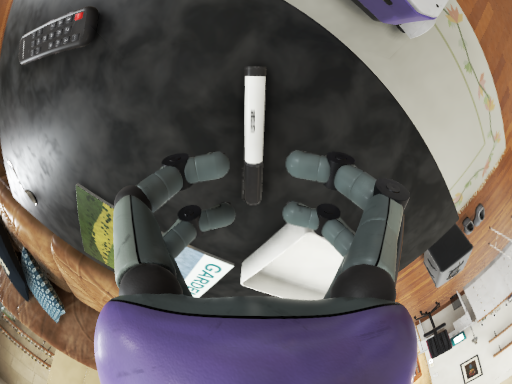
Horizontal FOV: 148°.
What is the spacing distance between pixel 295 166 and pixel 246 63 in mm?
107

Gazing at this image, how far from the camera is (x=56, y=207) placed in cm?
24.6

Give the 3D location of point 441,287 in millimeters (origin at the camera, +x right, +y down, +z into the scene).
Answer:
(2459, 1266, 1572)

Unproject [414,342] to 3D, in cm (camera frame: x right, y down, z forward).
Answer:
(3.4, 3.2, 2.4)

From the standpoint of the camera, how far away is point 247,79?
139 millimetres

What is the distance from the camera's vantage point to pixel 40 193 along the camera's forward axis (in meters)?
0.23

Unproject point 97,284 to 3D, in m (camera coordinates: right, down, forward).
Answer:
(-0.514, 0.300, 0.446)

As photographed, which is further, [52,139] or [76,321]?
[76,321]

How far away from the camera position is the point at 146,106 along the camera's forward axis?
0.531 ft

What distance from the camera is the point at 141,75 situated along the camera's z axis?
0.14 m

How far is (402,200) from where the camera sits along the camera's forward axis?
0.212 ft

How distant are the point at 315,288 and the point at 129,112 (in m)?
0.41

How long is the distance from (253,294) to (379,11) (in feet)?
2.35

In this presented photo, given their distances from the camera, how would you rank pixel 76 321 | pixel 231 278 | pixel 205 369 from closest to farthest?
pixel 205 369
pixel 231 278
pixel 76 321

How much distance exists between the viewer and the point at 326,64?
0.460 ft

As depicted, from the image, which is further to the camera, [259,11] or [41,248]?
[41,248]

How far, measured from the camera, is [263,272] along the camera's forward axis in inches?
11.95

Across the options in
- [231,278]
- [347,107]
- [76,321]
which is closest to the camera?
[347,107]

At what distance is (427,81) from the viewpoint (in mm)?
437

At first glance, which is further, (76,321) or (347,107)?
(76,321)

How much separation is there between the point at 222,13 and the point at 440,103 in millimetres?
845

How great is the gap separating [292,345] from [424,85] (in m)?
0.83

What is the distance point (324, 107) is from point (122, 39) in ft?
0.68
